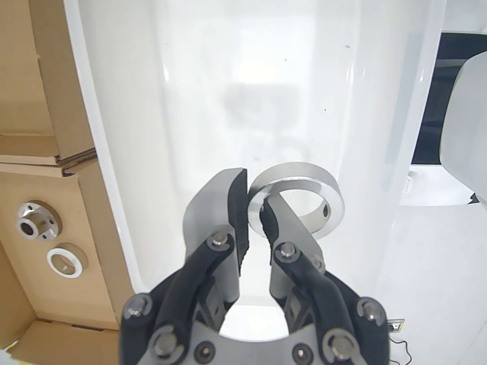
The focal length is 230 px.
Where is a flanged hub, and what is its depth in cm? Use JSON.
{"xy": [38, 220], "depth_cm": 26.5}
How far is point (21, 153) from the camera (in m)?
0.181
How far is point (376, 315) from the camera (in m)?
0.070
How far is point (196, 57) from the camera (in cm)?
20.1
